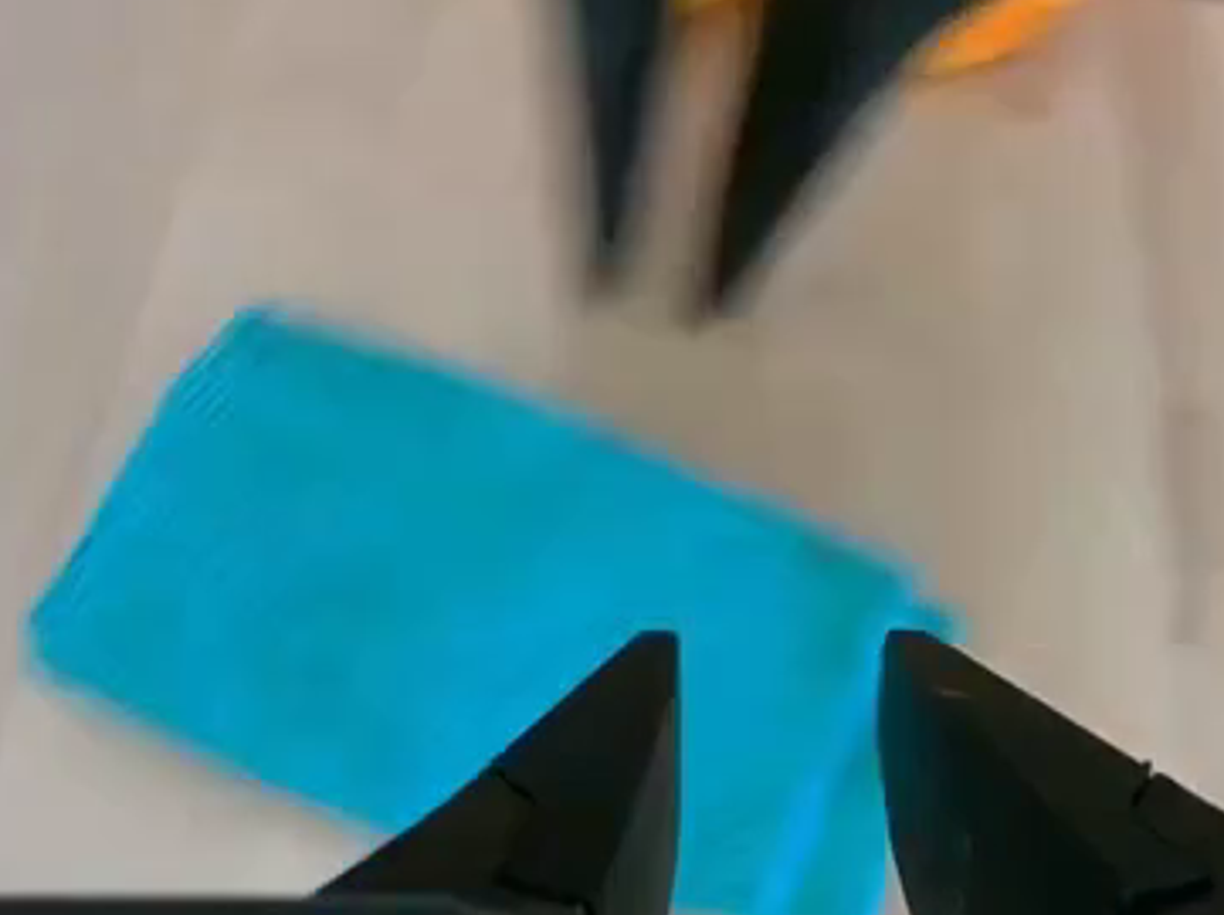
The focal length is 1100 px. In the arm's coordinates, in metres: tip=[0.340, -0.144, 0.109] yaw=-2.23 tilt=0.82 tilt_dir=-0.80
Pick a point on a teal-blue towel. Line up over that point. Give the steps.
Teal-blue towel: pixel (378, 550)
Spot straight below the gripper: (650, 864)
Error right in the picture: about -0.056 m
Error up in the picture: about 0.058 m
Picture right, in the arm's axes = (cos(yaw), sin(yaw)) = (cos(-2.23), sin(-2.23)) = (-0.612, -0.790)
Picture up, in the arm's axes = (-sin(yaw), cos(yaw)) = (0.790, -0.612)
Move = error right * picture right + error up * picture up = -0.056 * (-0.612, -0.790) + 0.058 * (0.790, -0.612) = (0.080, 0.009) m
New position = tip + move = (0.340, -0.144) + (0.080, 0.009) = (0.420, -0.135) m
Length of the move = sqrt(0.080^2 + 0.009^2) = 0.081 m
Lined up before the move (within 0.02 m)? 0.081 >= 0.02, so no
